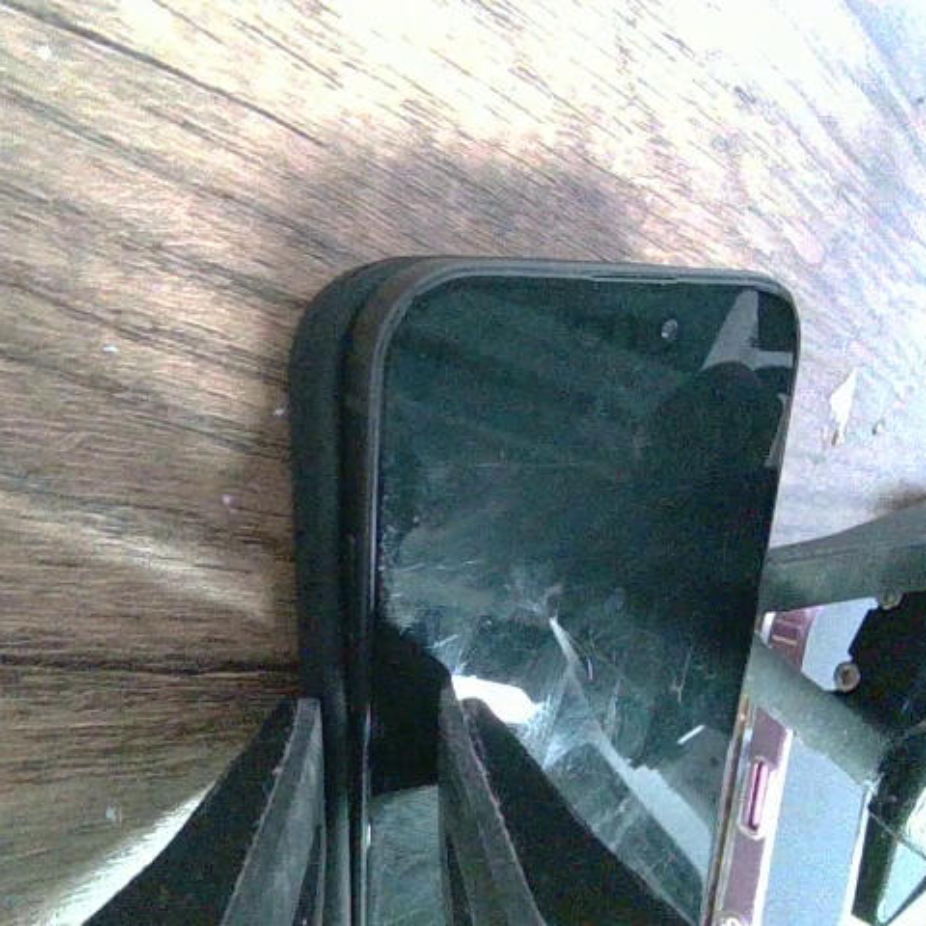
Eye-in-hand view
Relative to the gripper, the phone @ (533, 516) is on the right.
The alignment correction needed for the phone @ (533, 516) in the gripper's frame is 1.9 centimetres right and 2.7 centimetres up.
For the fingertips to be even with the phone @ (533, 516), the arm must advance 1.0 centimetres.
